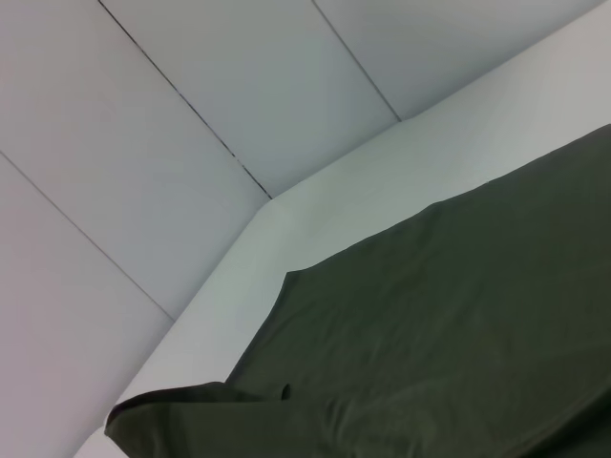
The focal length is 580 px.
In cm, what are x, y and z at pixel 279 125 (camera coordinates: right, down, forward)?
(-6.3, -21.1, 115.0)

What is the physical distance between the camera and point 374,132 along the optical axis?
1.067m

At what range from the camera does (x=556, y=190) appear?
1.652 feet

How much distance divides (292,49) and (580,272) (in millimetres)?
756

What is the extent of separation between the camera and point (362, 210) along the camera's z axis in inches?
31.93

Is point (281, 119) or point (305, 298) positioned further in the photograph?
point (281, 119)

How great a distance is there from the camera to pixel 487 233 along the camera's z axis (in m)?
0.524

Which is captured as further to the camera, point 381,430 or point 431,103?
point 431,103

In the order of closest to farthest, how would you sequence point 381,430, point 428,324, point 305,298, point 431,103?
point 381,430, point 428,324, point 305,298, point 431,103

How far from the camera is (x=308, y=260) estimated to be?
799mm

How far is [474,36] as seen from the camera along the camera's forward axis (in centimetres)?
89.3

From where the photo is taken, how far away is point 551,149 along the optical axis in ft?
1.877

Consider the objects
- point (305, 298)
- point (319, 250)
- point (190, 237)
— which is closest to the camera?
point (305, 298)

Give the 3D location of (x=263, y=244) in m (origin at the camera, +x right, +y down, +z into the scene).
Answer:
(-0.085, 0.024, 1.031)

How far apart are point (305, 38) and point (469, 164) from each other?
461 mm

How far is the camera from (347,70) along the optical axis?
1014 mm

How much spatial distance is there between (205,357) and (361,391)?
0.377 meters

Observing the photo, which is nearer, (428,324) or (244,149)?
(428,324)

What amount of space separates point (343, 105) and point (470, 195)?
501mm

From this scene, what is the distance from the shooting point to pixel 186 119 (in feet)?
3.943

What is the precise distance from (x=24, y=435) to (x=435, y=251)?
2.159ft

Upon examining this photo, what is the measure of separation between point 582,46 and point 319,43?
17.16 inches

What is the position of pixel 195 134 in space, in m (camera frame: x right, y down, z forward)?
(-0.241, -0.204, 1.207)
